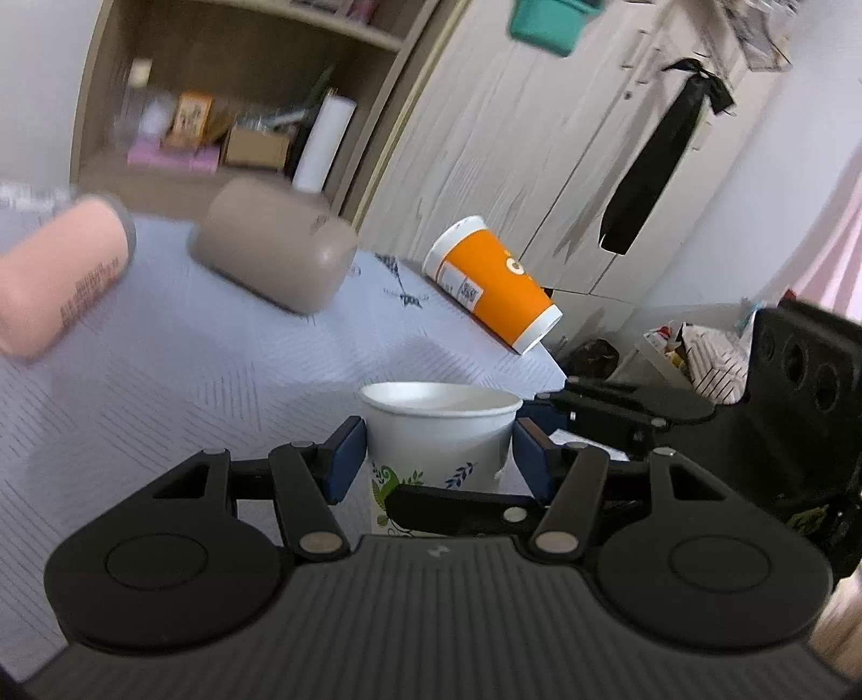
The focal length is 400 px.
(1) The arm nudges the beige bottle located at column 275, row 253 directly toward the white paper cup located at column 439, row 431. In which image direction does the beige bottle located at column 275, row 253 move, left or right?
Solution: right
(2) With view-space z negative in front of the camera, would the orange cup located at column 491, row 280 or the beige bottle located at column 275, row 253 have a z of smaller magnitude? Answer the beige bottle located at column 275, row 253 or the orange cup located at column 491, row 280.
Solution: the beige bottle
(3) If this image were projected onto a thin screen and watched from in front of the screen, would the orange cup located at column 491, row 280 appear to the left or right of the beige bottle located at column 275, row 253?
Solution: right
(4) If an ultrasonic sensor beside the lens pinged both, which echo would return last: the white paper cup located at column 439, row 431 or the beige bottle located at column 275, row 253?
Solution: the beige bottle
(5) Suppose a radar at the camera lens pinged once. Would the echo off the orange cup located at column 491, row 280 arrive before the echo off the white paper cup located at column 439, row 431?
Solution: no
